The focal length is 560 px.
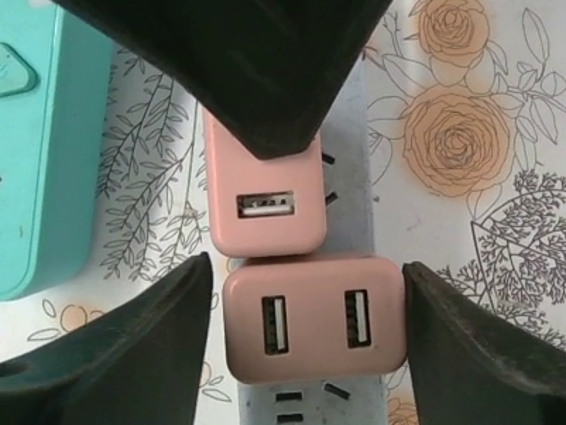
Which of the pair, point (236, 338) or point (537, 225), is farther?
point (537, 225)

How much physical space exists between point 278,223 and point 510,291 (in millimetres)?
112

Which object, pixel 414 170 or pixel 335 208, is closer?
pixel 335 208

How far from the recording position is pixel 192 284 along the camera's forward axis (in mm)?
126

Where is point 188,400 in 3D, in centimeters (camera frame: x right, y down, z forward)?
(-2.1, 4.2, 12.5)

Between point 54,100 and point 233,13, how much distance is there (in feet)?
0.30

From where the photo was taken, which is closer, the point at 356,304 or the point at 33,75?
the point at 356,304

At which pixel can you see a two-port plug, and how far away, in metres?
[314,315], 0.120 metres

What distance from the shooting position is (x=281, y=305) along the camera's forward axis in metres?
0.12

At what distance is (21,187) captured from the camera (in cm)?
15.9

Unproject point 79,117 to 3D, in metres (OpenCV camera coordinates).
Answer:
(-0.061, -0.028, 0.168)

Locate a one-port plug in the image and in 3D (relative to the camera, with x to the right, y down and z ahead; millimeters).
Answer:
[268,204], at (-3, -2, 122)

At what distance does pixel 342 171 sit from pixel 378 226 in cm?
3.6

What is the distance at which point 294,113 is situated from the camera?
10.2 cm

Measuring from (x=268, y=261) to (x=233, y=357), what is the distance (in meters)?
0.02

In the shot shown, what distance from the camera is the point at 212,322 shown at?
193mm

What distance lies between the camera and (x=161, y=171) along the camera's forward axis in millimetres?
196

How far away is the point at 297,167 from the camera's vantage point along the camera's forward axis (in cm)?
12.1

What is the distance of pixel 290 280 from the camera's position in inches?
4.73
